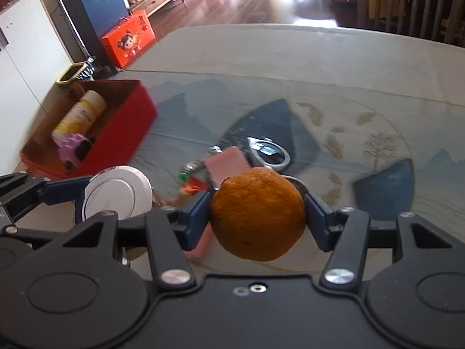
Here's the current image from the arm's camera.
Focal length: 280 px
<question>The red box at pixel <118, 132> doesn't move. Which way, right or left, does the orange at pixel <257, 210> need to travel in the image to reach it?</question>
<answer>left</answer>
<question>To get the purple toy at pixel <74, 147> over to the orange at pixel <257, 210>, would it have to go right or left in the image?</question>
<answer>right</answer>
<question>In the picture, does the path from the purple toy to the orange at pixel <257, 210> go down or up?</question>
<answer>down</answer>
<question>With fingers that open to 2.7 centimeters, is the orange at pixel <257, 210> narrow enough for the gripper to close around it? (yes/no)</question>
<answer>no</answer>
